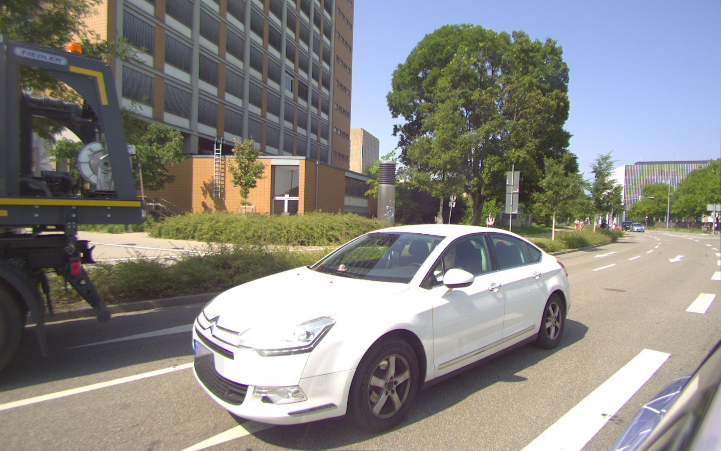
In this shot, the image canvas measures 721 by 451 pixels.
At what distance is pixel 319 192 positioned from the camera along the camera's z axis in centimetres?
2681

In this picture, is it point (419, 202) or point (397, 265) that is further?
point (419, 202)

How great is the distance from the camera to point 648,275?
10778mm

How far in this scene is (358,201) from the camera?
33890 mm

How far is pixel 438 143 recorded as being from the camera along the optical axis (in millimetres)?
13333

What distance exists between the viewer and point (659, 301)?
722 centimetres

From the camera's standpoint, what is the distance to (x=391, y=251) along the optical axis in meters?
4.72

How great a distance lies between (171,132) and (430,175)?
17494 millimetres

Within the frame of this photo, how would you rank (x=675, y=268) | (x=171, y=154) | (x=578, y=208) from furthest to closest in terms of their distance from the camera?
(x=578, y=208)
(x=171, y=154)
(x=675, y=268)

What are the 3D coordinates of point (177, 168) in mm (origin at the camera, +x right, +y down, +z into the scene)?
(-13124, -3688, 27375)

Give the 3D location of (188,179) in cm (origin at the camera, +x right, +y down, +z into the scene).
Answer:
(-1221, -289, 2717)

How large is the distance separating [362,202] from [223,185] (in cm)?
1310

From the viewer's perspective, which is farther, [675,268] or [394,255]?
[675,268]

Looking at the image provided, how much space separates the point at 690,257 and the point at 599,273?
384 inches

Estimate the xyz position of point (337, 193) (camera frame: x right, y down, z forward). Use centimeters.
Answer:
(-148, -208, 2938)

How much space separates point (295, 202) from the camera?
29273 millimetres

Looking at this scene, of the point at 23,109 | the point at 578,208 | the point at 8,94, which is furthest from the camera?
the point at 578,208

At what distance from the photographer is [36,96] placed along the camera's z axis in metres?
4.80

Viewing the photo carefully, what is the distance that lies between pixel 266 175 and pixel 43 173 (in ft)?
67.9

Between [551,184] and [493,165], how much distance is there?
9128 millimetres

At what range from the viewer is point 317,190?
86.3 ft

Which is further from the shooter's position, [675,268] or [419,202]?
[419,202]

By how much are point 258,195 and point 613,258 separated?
2055cm
